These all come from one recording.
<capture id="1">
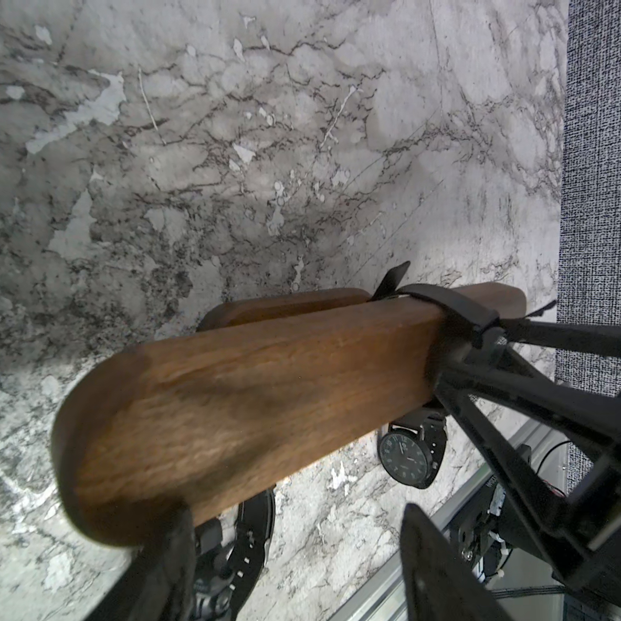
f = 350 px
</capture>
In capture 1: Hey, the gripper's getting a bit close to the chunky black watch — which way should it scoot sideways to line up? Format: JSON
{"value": "right"}
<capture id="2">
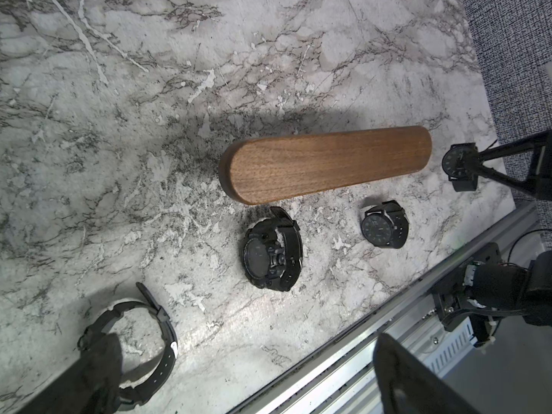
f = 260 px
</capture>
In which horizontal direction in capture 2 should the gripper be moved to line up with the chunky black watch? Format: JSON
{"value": "right"}
